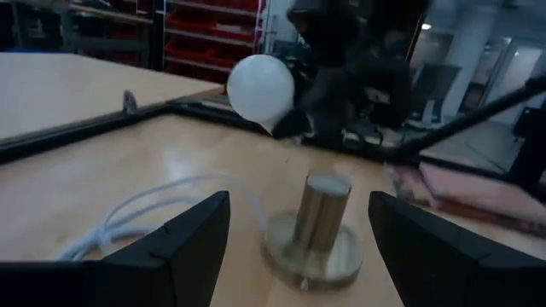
the depth at the surface at (x=201, y=118) (cm)?
61.4 centimeters

Looking at this photo, what's the depth of the surface at (x=374, y=105) (cm)?
24.9 centimeters

I'm checking: the surface at (x=61, y=106) further than 70 centimeters from the camera?
no

